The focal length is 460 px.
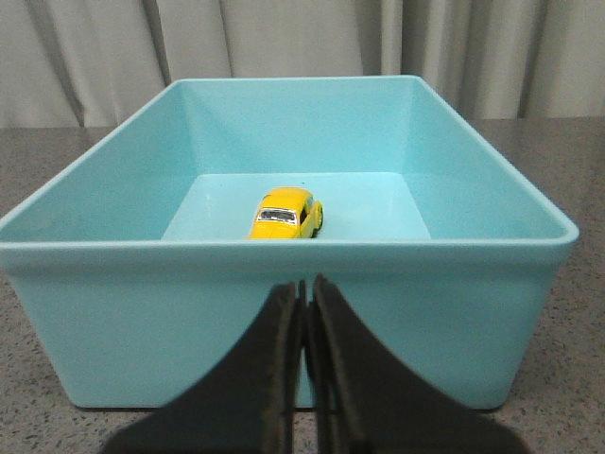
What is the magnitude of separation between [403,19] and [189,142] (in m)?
0.367

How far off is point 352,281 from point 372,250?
0.70 inches

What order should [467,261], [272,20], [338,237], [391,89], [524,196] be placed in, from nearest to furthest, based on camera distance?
[467,261], [524,196], [338,237], [391,89], [272,20]

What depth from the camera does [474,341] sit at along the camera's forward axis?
20.4 cm

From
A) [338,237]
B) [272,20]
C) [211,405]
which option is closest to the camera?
[211,405]

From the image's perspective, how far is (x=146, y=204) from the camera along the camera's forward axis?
1.165ft

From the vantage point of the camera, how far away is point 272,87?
457 mm

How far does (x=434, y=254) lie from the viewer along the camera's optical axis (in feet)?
0.589

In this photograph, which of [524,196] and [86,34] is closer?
[524,196]

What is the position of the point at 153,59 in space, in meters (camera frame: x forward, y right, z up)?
(0.633, -0.203, 0.199)

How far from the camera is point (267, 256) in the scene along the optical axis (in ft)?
0.596

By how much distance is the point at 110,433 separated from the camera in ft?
0.730

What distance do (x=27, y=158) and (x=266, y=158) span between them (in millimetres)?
303

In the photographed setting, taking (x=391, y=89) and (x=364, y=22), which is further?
(x=364, y=22)

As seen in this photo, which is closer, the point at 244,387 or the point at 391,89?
the point at 244,387

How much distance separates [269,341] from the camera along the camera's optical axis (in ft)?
0.286

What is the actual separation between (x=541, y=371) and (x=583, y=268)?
0.400ft

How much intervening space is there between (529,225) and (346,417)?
0.181m

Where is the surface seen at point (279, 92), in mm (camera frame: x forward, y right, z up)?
(459, -24, 113)

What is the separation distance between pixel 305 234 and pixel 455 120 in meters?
0.134

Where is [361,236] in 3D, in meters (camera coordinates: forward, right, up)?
(0.379, 0.048, -0.025)

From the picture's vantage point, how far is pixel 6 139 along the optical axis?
637 mm

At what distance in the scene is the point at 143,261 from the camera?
0.601 ft
